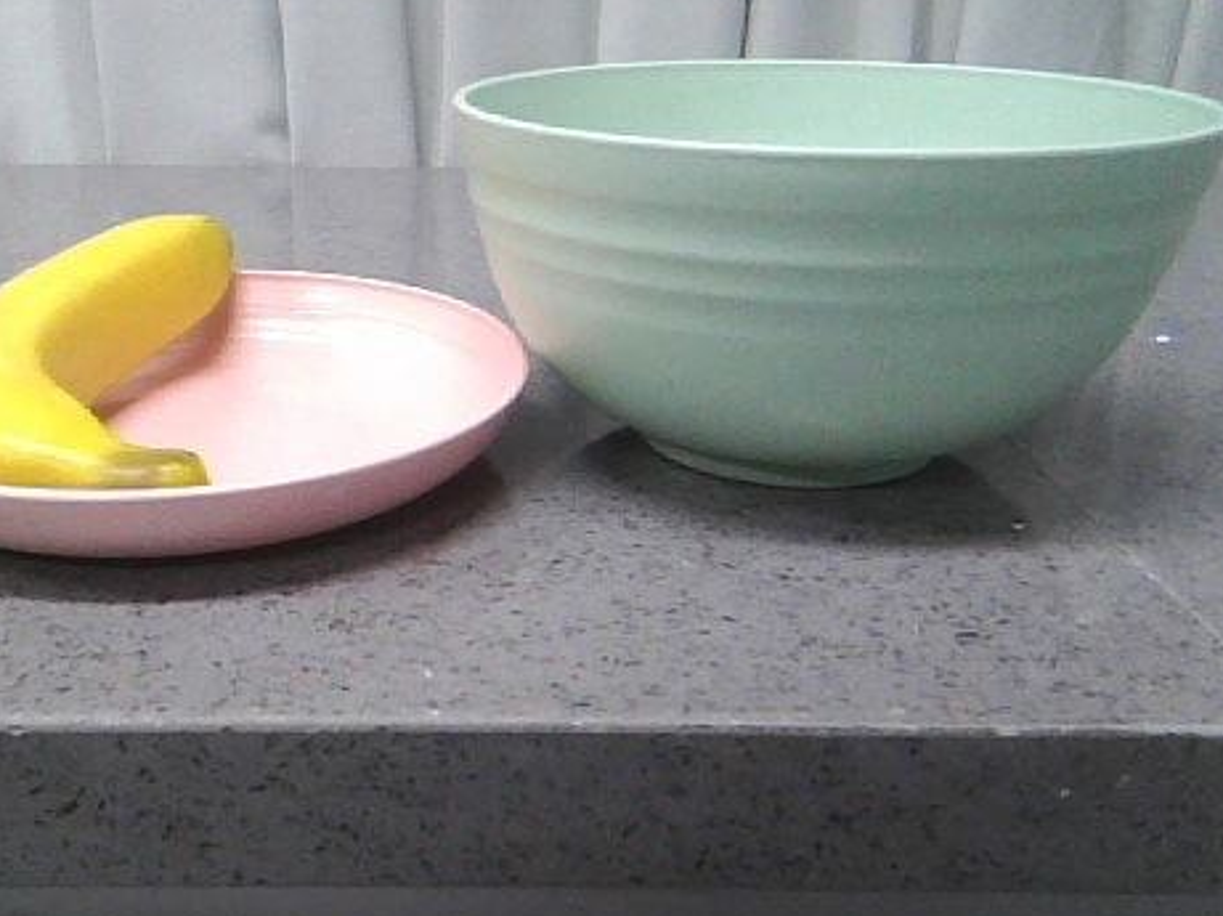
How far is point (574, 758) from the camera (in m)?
0.251
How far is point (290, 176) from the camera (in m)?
0.839
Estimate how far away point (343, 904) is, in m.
0.290
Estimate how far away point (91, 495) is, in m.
0.279
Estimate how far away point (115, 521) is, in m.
0.281
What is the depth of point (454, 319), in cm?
42.3
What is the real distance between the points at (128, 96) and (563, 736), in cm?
68.5
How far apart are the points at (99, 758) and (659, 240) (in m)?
0.162
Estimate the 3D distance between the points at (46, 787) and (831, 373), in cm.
18.9
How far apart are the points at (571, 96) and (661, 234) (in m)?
0.156
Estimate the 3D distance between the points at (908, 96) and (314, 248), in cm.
48.8
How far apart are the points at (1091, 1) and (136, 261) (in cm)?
67.7
